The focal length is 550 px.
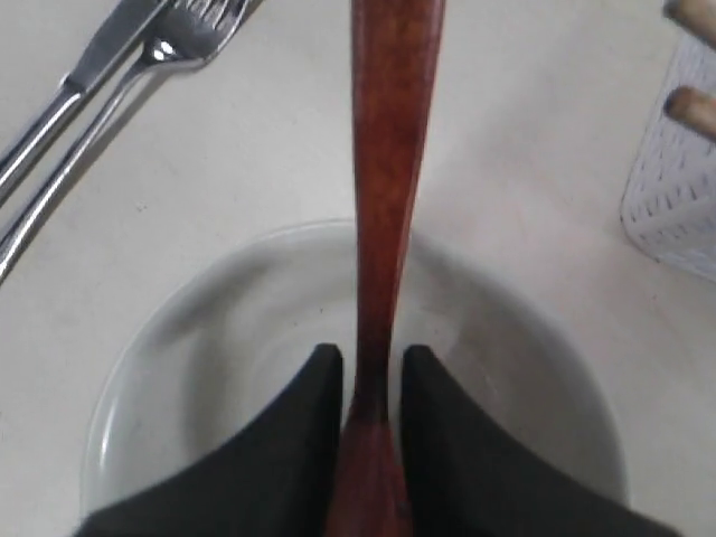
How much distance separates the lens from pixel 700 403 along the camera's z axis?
174 mm

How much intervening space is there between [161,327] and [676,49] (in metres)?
0.199

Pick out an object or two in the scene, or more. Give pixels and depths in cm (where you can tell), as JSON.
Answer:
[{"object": "white basket", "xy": [677, 201], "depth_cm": 13.1}, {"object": "red-brown spoon", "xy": [386, 168]}]

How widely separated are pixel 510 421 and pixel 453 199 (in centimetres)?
7.5

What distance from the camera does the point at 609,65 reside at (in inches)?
7.42

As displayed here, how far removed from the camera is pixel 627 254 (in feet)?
0.594

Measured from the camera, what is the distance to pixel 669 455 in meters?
0.173

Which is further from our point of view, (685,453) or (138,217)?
(138,217)

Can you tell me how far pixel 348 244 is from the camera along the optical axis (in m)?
0.191

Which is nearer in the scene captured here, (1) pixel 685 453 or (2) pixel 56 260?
(1) pixel 685 453

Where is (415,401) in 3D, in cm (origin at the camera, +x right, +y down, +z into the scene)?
(1.0, 2.6, 9.4)

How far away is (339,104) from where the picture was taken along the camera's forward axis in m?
0.198

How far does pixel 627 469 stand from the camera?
0.572ft

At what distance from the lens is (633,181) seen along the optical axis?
17.4 cm

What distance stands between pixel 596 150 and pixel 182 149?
145 mm

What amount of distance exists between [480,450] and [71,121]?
19.6 cm

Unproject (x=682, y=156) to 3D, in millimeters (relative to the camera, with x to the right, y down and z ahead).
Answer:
(76, -21, 129)
